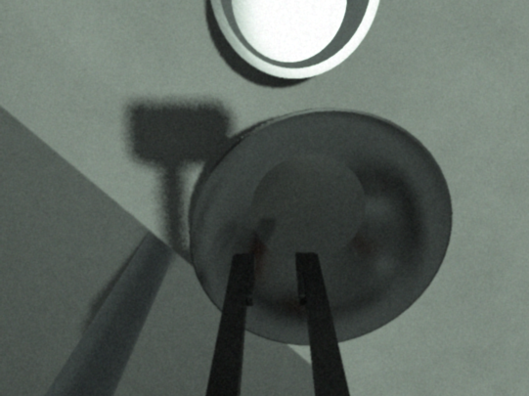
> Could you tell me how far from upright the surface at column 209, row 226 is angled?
About 31°
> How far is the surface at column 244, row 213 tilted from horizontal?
About 37°
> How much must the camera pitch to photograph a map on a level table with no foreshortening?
About 20°
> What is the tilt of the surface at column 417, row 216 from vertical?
About 32°
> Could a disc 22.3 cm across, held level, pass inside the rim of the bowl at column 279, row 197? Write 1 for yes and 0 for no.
0
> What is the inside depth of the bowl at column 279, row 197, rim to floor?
About 4.5 cm
